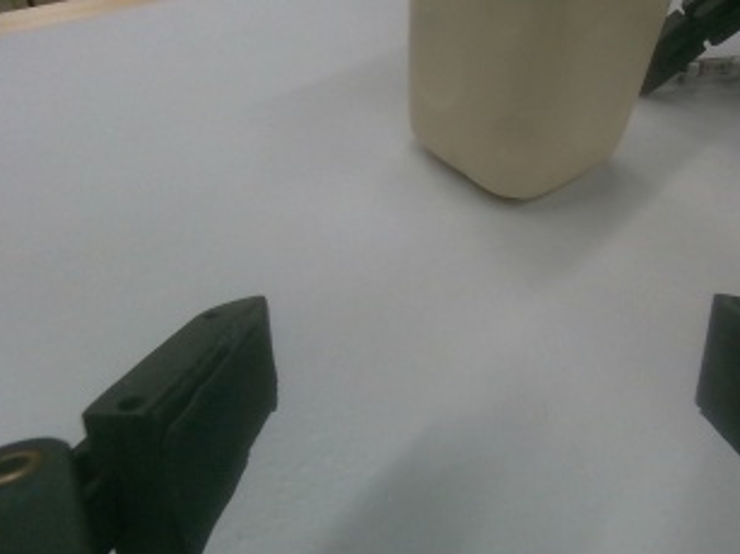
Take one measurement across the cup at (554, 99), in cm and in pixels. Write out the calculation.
True size ≈ 9.5 cm
Edges: (410, 99), (635, 99)
Size in the image = 635 - 410 = 225 px
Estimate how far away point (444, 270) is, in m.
0.200
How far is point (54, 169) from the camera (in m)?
0.227
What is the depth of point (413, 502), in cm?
14.1
